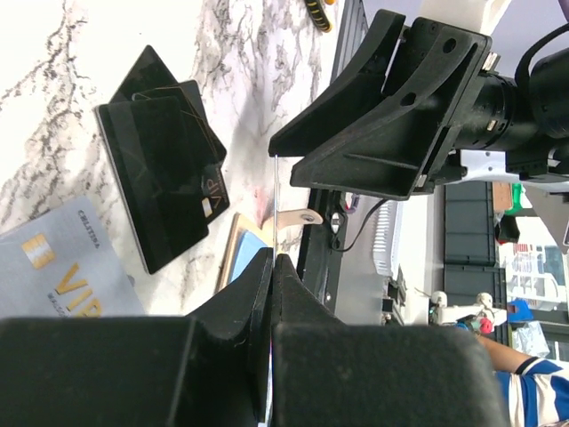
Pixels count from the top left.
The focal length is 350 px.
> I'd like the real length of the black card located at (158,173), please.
0.084 meters.
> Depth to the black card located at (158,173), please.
0.185 meters.
